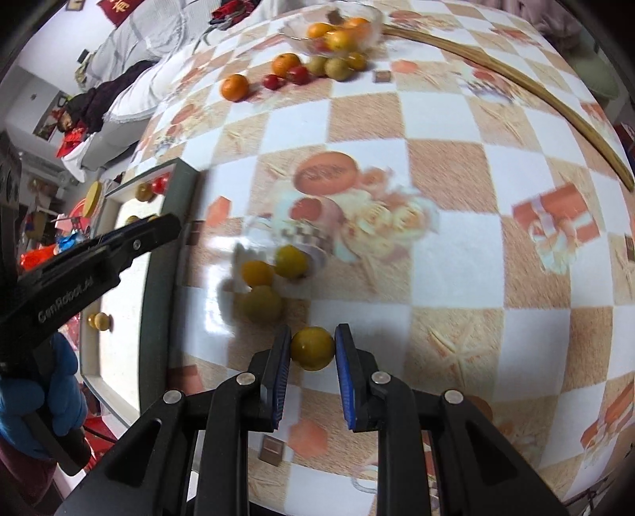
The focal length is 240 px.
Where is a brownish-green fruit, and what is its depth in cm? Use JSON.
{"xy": [261, 305], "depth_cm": 15.5}
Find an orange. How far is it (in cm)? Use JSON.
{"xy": [234, 88], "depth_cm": 22.1}
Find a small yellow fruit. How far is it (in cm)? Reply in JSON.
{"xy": [358, 65], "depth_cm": 18.2}
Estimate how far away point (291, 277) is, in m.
0.172
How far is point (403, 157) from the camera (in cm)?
16.0
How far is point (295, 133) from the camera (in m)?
0.198
